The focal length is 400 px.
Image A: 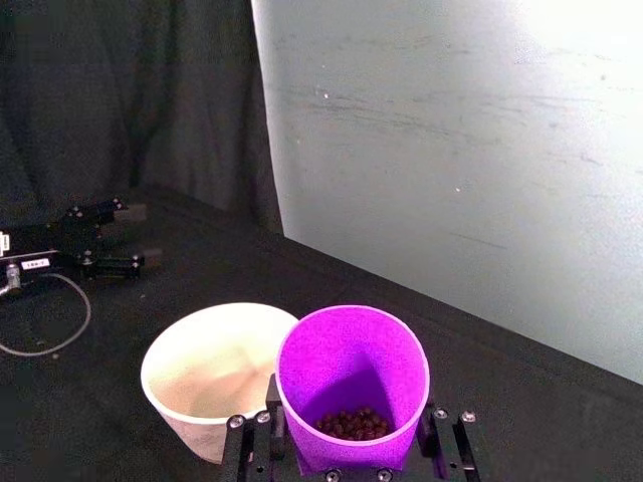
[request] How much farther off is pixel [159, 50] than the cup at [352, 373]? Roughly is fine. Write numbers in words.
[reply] sixty-five centimetres
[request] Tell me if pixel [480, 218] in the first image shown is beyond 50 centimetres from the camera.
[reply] yep
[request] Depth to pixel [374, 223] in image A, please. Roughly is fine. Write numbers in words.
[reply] ninety centimetres
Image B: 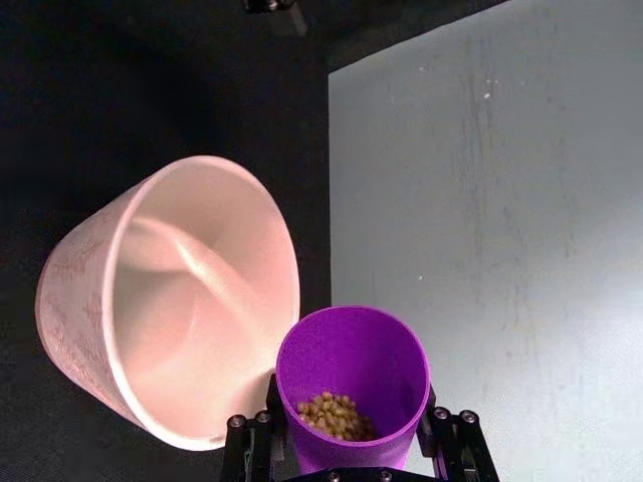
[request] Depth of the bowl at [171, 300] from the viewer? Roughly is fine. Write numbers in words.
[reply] twenty-four centimetres
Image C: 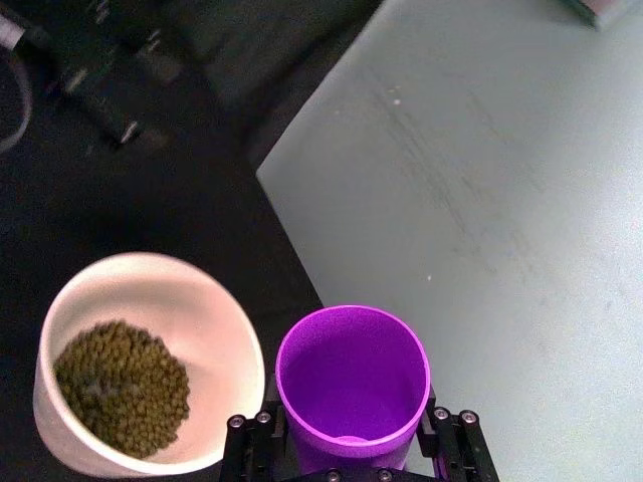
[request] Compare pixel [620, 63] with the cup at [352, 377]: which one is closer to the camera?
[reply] the cup at [352, 377]
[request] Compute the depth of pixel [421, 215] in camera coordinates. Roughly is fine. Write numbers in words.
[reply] seventy-four centimetres
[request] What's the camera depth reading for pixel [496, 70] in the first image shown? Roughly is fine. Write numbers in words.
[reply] sixty-three centimetres
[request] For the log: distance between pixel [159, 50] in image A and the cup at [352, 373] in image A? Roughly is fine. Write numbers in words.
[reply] eighty-six centimetres
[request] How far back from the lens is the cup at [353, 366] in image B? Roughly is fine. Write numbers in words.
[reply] seventeen centimetres
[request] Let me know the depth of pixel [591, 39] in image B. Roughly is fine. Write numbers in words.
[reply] sixty-five centimetres
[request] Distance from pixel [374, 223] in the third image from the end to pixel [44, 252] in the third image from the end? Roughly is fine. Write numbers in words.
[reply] sixty-five centimetres
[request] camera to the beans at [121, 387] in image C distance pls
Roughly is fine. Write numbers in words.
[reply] twenty-six centimetres
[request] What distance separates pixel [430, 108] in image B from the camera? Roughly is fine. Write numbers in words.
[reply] seventy-five centimetres
